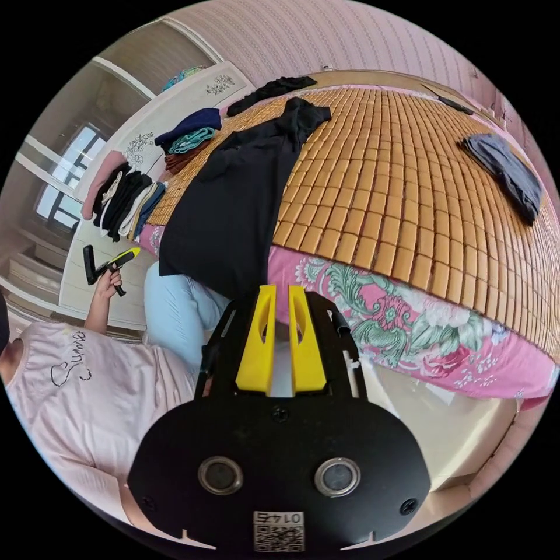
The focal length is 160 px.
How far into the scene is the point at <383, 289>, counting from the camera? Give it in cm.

Roughly 18.5 centimeters

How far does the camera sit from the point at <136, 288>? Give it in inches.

Roughly 46.8 inches

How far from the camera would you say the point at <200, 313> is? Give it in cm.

Roughly 57.6 centimeters

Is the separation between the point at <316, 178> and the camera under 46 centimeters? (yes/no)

Yes

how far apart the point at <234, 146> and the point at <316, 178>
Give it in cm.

Roughly 33.7 centimeters

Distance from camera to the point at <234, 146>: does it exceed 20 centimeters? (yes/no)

Yes

